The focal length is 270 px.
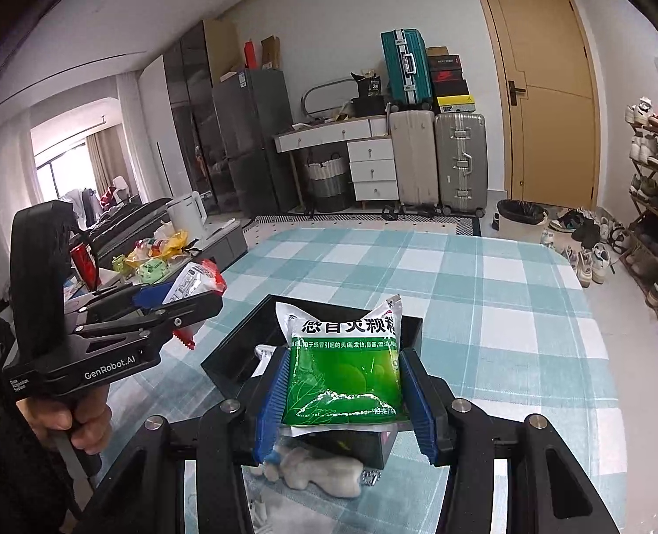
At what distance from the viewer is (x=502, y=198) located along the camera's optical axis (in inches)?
73.08

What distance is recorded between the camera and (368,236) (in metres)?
0.57

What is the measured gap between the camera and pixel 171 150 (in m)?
2.58

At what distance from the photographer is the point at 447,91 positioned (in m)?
1.40

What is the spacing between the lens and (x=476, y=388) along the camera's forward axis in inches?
8.54

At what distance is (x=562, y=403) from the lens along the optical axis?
163mm

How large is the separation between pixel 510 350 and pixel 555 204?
2.31 m

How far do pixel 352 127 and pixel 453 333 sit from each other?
181.7 cm

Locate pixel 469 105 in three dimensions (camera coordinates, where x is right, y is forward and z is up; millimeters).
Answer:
(902, 1373, 1097)

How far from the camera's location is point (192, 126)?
2.35 m

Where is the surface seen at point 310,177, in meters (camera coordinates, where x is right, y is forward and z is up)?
(-0.155, 2.121, 0.734)

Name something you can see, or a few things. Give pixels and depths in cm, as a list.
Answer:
- white plush toy (315, 470): 16.4 cm
- box (245, 349): 26.7 cm
- green packet (348, 375): 10.6 cm

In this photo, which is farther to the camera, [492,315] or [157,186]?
[157,186]

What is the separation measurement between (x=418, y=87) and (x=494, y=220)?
100.6cm

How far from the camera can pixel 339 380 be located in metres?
0.10

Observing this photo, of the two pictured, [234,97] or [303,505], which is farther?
[234,97]

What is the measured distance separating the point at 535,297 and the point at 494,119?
2.04 m

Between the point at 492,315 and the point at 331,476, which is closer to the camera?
the point at 331,476
